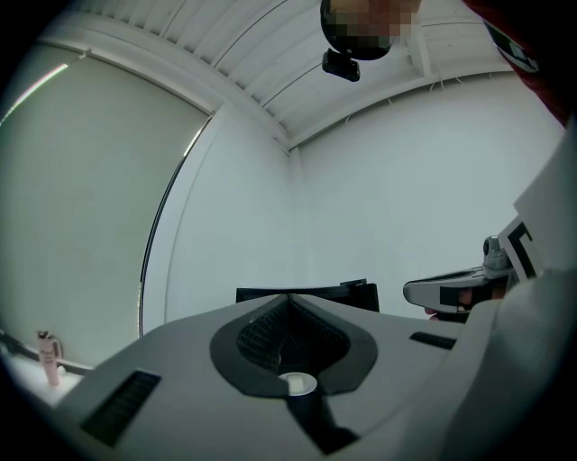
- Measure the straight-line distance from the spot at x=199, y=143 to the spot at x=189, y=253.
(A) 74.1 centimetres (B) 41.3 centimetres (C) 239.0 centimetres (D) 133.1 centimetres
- (A)
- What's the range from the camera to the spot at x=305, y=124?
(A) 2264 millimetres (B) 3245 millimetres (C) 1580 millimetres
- (C)
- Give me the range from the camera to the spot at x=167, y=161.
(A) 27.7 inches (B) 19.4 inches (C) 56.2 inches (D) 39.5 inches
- (A)
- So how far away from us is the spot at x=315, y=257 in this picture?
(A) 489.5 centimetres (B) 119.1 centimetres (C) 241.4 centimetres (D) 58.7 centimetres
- (B)
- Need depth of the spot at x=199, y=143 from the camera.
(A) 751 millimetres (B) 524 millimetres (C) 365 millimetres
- (A)
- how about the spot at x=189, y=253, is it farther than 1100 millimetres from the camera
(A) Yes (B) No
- (B)
